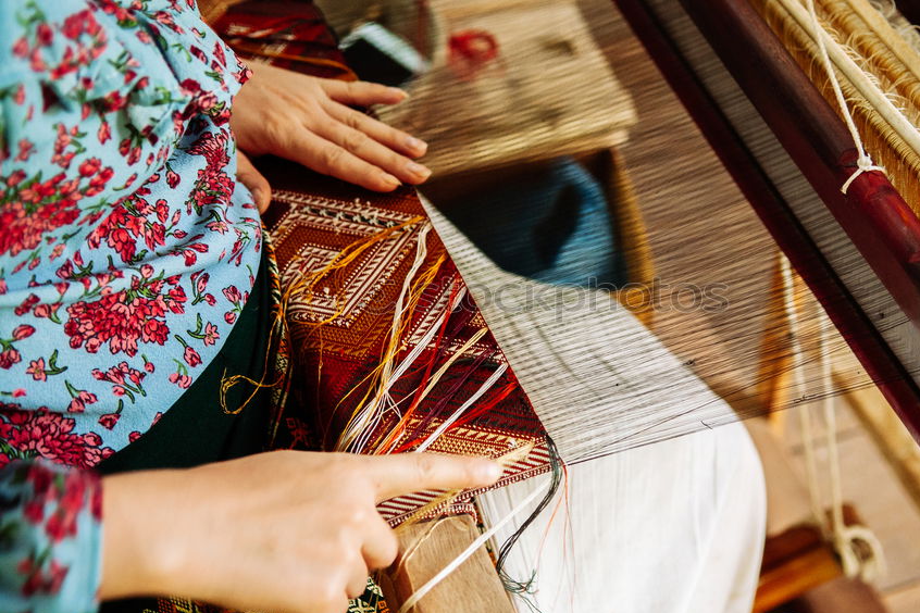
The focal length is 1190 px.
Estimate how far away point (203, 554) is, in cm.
70.1
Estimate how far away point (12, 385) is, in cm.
80.6
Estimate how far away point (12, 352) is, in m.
0.80
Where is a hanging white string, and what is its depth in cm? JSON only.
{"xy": [837, 532], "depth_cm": 128.7}
